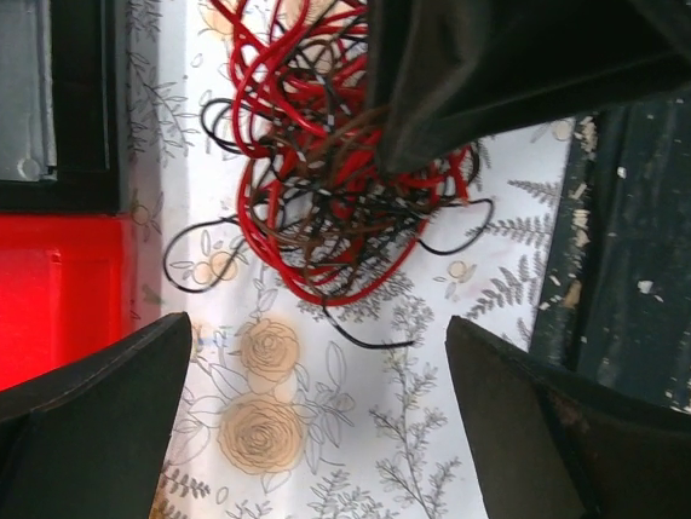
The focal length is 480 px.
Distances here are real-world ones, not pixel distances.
Operator: The spot at pixel (x=19, y=209) from the spot at pixel (x=349, y=160), distance? Roughly is fine. Reply in plain English.
Robot: Estimated: 106 mm.
Operator: Report the depth value at the spot at pixel (x=349, y=160). Roughly is fine. Reply in plain English.
Robot: It's 150 mm away.
Operator: The spot at pixel (x=284, y=149): less than 300 mm from camera? (yes/no)
Robot: yes
Operator: Depth to the spot at pixel (x=596, y=322), please. Roughly is fine. Reply in plain English.
Robot: It's roughly 220 mm from the lens.
Operator: Say whether the spot at pixel (x=266, y=438) sits closer to the lens than the spot at pixel (x=19, y=209) does. (yes/no)
Robot: no
Operator: I'd like the distance from the camera to the spot at pixel (x=617, y=362). Roughly is fine. Reply in plain English.
Robot: The spot at pixel (x=617, y=362) sits about 222 mm away.
